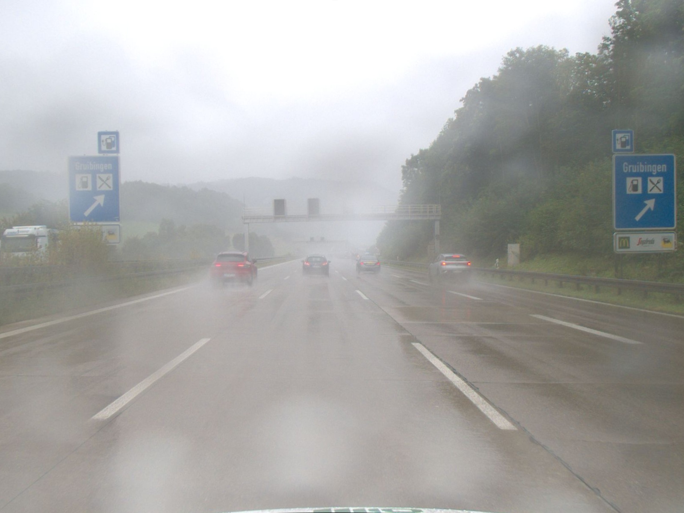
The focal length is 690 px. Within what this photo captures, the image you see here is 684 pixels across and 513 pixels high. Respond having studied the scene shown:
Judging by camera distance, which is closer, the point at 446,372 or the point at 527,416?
the point at 527,416

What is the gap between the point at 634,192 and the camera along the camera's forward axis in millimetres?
26976

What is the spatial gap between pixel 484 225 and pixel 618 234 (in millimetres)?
30763

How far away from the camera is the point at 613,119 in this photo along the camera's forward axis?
26.8 m

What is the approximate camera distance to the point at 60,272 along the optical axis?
86.4 feet

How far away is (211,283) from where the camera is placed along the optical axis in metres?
27.6

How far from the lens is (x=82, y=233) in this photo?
26.7 meters

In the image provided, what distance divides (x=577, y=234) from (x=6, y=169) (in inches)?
870

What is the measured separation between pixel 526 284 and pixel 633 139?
9340 mm

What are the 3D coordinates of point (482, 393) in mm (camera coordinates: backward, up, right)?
(-7848, -1476, 1587)

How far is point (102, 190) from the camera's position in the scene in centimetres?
2669

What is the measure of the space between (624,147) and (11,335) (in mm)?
22738

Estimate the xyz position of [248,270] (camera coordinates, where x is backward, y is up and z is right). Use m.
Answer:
(-30.30, -0.60, -4.11)

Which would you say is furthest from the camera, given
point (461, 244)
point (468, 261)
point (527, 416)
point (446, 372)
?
point (461, 244)

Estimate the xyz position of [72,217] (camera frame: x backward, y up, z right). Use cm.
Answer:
(-2659, 142, -1045)

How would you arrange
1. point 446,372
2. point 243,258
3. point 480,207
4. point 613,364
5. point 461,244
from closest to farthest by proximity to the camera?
1. point 446,372
2. point 613,364
3. point 243,258
4. point 480,207
5. point 461,244

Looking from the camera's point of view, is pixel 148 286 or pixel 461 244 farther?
pixel 461 244

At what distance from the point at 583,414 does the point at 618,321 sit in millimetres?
20648

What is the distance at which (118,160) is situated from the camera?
26697 millimetres

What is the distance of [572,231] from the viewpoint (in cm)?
2778

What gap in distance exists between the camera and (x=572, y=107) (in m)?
27.4

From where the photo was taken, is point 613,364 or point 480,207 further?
point 480,207

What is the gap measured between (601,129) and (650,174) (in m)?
2.80
